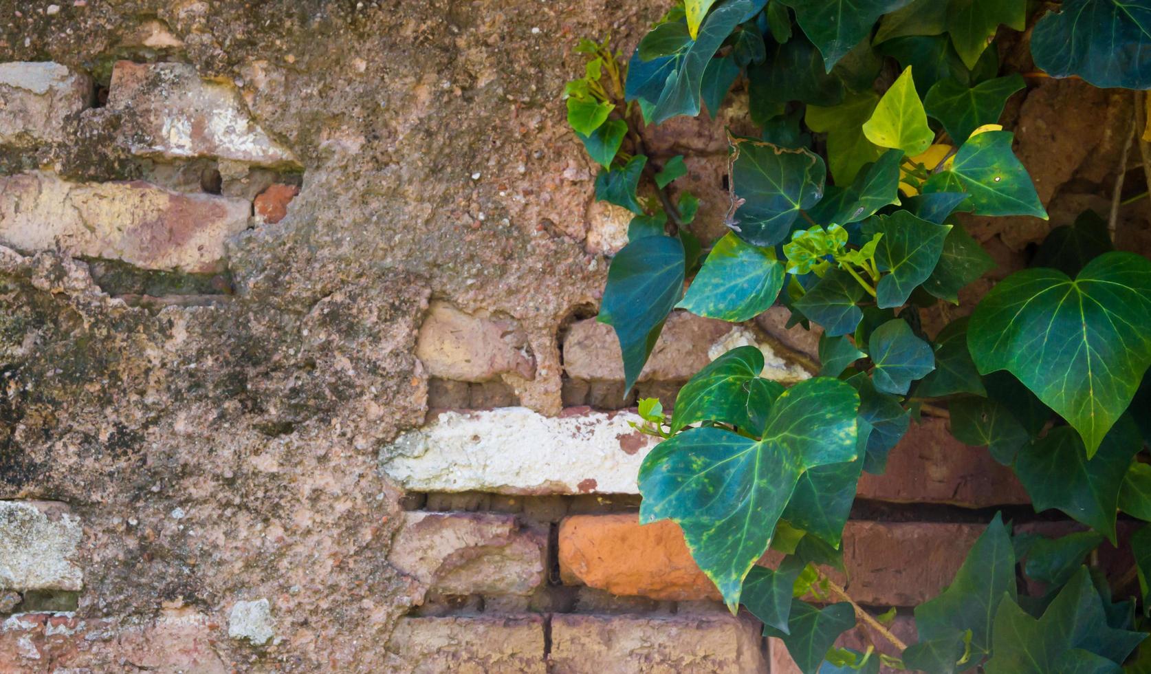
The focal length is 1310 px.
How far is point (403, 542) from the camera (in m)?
1.030
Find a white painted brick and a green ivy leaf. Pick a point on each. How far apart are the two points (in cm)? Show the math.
White painted brick: at (520, 453), depth ≈ 102.9 cm
Green ivy leaf: at (746, 479), depth ≈ 81.5 cm
Offset in the image plane ≈ 14.9 cm
Depth offset = 102.9 − 81.5 = 21.4 cm
Straight-line distance = √(offset in the image plane² + depth offset²) = √(14.9² + 21.4²) = 26.1 cm
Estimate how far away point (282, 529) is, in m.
1.029
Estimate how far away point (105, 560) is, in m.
1.034
